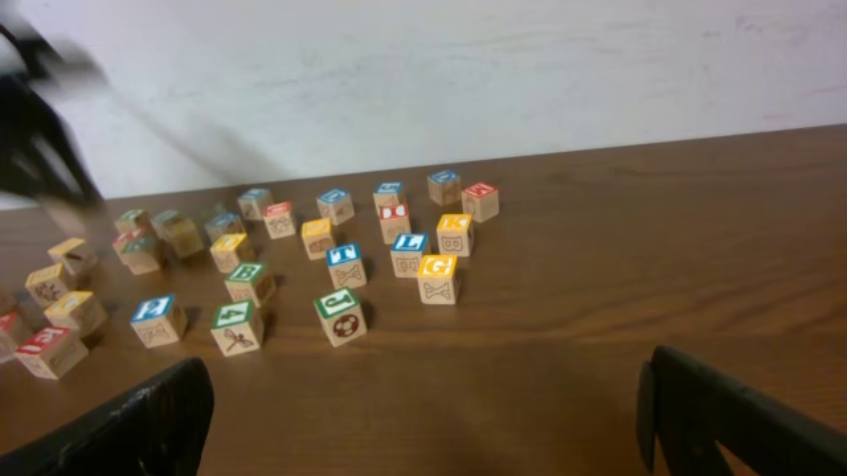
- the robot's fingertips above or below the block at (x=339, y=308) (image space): below
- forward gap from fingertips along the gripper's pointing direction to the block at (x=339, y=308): 20 cm
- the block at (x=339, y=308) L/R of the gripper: left
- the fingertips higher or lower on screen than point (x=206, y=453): higher
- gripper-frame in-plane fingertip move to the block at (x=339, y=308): left 6 cm, down 12 cm
